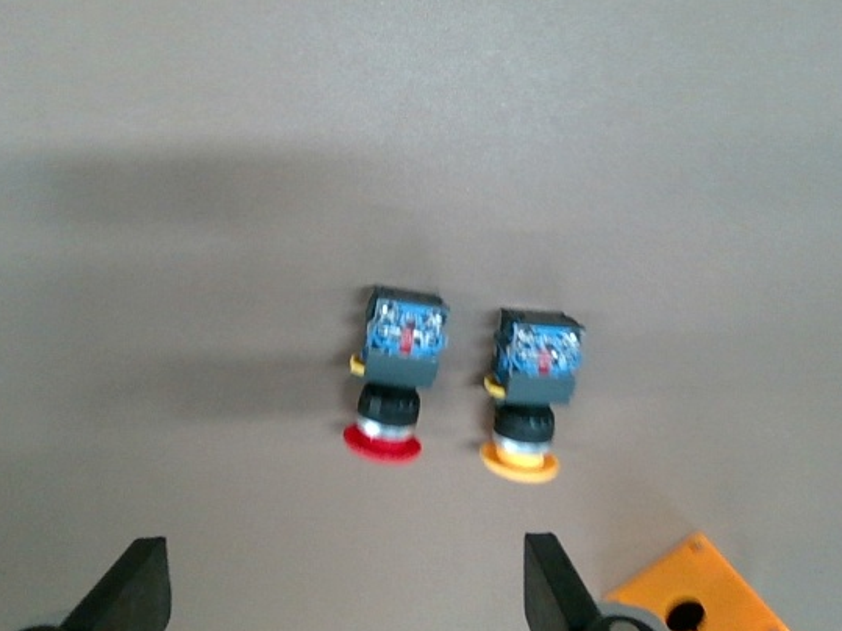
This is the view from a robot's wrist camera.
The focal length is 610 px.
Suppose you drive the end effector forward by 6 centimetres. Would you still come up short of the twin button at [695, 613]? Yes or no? Yes
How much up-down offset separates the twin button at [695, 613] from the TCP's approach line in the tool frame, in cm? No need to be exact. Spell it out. Down ten centimetres
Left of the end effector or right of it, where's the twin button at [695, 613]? Right
